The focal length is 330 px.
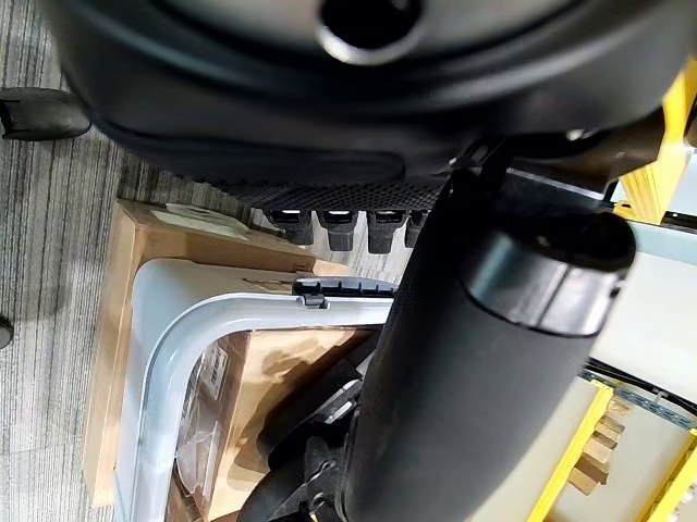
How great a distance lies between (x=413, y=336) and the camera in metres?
0.062

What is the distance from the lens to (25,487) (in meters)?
0.594

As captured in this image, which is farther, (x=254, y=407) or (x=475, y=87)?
(x=254, y=407)

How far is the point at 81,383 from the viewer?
0.613 metres

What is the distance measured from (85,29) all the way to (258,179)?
32 mm

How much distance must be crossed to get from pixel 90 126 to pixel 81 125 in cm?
1.4

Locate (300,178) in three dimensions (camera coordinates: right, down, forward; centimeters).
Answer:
(-1.3, -1.9, 6.5)

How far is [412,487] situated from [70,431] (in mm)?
836

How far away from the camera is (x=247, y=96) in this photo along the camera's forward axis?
45 mm

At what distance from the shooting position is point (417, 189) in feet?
0.302

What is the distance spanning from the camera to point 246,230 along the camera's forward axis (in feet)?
2.027

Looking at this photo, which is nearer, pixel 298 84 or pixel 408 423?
pixel 298 84

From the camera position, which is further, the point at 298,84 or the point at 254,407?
the point at 254,407

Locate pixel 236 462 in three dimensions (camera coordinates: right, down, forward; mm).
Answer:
(-165, 244, 424)

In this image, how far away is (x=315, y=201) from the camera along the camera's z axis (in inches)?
4.06

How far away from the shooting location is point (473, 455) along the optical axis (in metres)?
0.065

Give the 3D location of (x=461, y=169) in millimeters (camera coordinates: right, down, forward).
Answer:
(18, -19, 61)

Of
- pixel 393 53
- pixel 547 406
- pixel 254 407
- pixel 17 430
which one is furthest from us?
pixel 17 430

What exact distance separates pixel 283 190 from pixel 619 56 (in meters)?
0.079

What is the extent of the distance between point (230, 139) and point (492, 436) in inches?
2.77

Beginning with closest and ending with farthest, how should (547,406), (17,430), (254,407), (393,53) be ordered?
(393,53) → (547,406) → (254,407) → (17,430)

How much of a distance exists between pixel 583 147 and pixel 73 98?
0.688 m

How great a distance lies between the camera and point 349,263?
2.938ft
